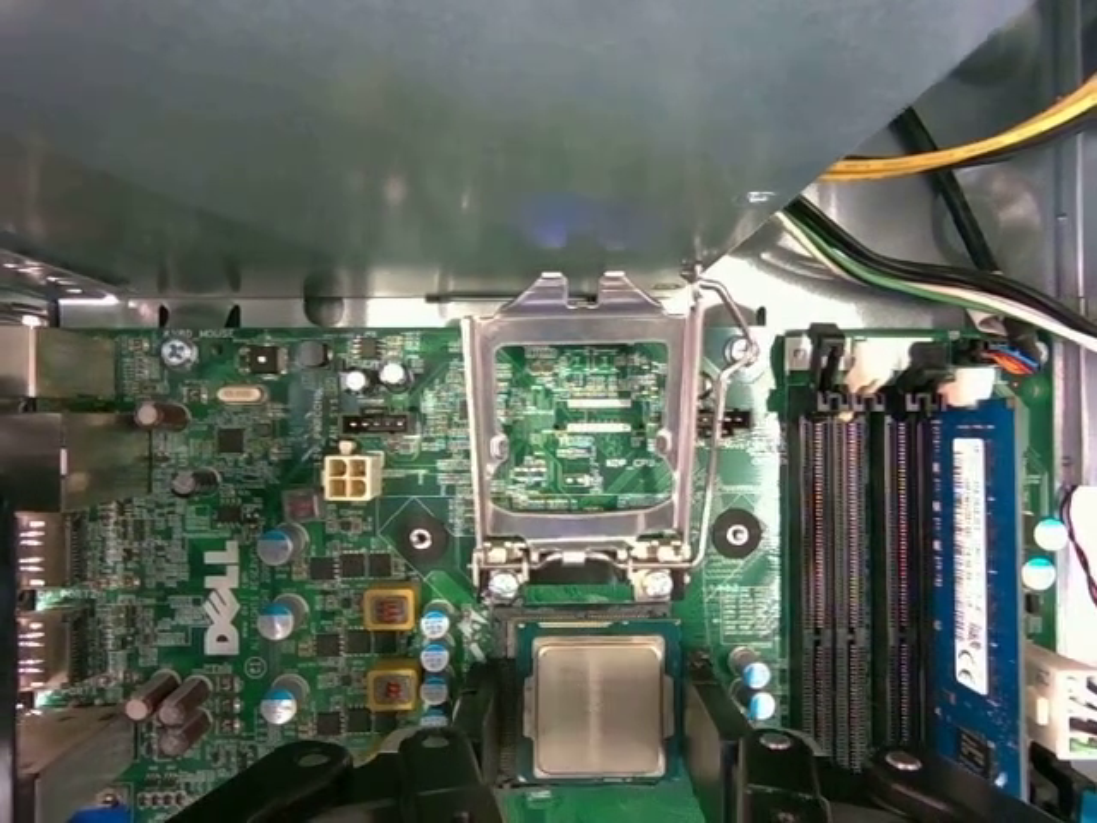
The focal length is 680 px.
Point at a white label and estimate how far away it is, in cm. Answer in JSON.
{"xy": [969, 450], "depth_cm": 14.6}
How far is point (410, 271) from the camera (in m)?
0.14
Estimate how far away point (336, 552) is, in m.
0.16
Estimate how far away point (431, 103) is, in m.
0.07
